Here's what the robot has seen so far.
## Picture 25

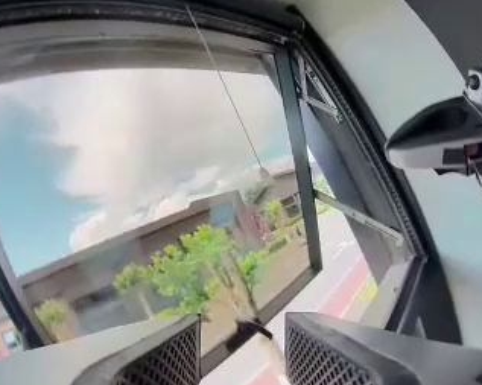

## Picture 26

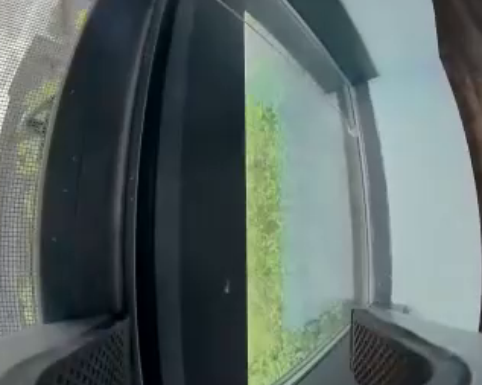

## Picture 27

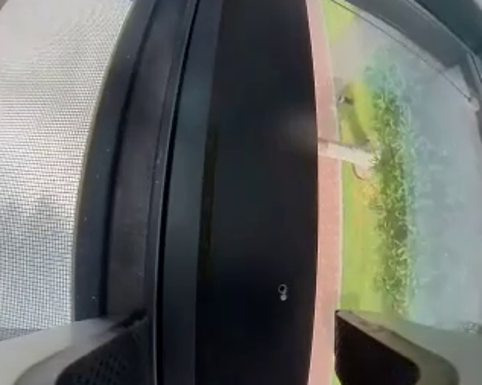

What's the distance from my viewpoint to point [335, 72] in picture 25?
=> 605 mm
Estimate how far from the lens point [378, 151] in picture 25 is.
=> 563 mm
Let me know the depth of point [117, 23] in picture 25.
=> 352 mm
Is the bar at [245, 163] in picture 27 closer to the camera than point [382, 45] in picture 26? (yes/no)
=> yes
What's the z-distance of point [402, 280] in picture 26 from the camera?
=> 644 mm
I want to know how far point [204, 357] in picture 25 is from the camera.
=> 478 mm
